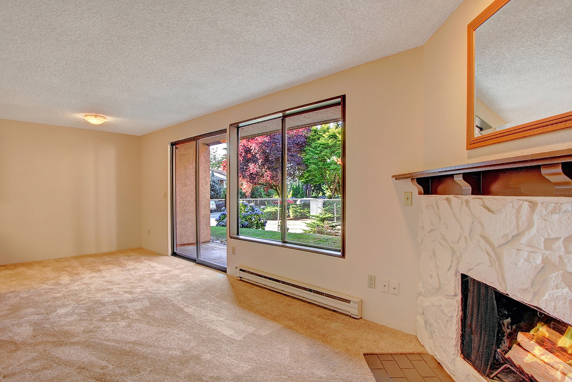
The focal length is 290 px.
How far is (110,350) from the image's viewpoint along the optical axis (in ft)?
6.79

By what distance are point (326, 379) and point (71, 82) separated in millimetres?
3533

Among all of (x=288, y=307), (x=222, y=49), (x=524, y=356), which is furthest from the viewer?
(x=288, y=307)

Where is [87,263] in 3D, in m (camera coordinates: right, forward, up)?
(-3.13, 4.57, -1.14)

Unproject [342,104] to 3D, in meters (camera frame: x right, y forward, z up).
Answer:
(0.53, 2.74, 0.82)

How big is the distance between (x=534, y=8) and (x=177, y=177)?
17.4 feet

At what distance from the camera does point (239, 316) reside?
2611mm

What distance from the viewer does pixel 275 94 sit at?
3.37 meters

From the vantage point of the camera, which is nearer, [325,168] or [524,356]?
[524,356]

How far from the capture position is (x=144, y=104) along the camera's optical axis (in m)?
3.77

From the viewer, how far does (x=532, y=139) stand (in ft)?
4.26

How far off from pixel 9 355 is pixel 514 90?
11.4ft

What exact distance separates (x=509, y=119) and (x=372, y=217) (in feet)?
4.29

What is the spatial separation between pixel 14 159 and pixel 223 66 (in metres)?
4.19

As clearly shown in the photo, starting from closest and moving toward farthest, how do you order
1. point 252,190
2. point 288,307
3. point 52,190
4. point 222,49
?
point 222,49 < point 288,307 < point 252,190 < point 52,190

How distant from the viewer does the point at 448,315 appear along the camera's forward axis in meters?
1.84

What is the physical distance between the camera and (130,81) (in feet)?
9.75

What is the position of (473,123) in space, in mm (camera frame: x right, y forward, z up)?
(1092, 1688, 391)

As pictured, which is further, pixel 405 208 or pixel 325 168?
pixel 325 168

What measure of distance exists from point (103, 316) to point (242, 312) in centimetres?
126

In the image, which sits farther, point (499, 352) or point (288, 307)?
point (288, 307)

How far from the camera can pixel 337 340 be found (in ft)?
7.22

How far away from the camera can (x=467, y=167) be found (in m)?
1.46
